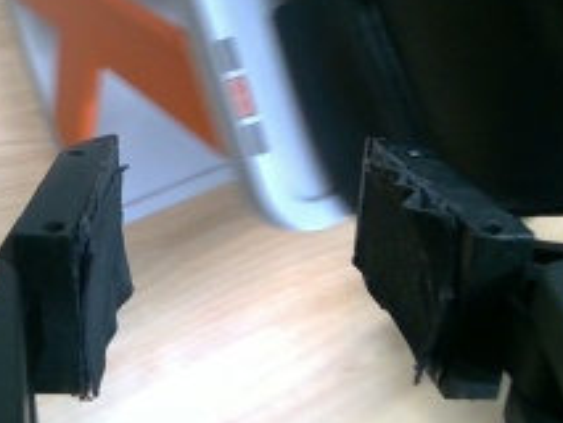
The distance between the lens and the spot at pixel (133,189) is 31.8 cm.
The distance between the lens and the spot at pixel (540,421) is 7.8 cm.
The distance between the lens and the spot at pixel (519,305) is 8.1 cm.
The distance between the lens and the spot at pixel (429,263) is 8.7 cm.
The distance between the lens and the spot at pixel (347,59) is 17.5 cm.
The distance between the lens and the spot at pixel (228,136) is 16.9 cm.
